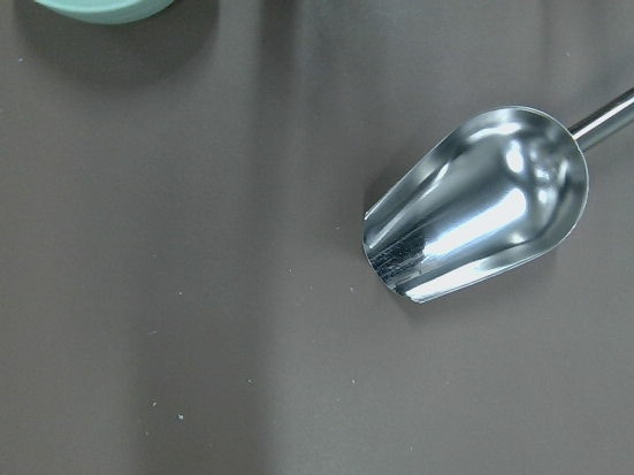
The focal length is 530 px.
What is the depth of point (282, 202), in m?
0.360
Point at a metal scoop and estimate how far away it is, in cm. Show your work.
Location: (497, 194)
Edges: (512, 106), (572, 228)
Span in the image = sqrt((572 - 512)^2 + (228 - 106)^2) = 136 px
True span: about 8.5 cm
Distance = focal length * true span / span in the image = 530 * 8.5 / 136 = 33.1 cm
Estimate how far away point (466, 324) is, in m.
0.365
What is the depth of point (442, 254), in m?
0.345
